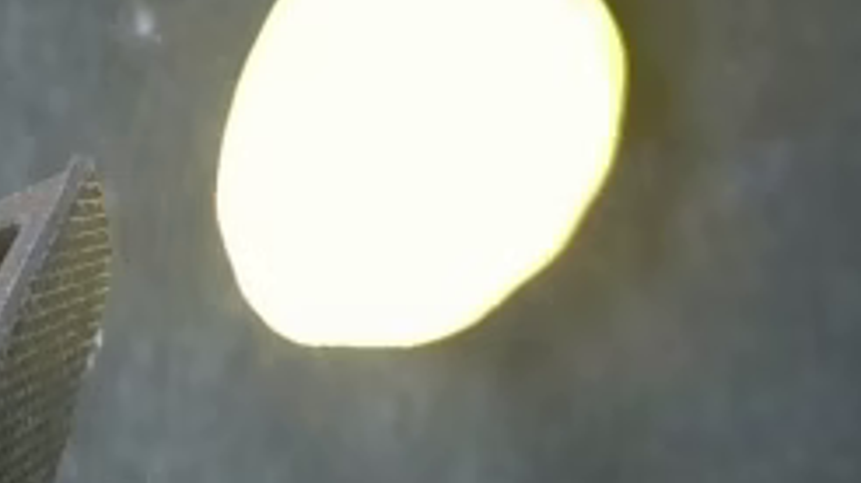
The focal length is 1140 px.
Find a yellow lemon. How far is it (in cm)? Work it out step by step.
Position in the image: (421, 134)
Edge pixels: (217, 203), (617, 36)
Size in pixels = √((617 - 217)² + (203 - 36)²) = 433 px
Physical size ≈ 7.5 cm
Distance = focal length · physical size / size in pixels = 1140 · 7.5 / 433 = 19.7 cm
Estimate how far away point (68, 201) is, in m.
0.119
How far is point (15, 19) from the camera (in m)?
0.235
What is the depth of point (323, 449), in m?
0.250
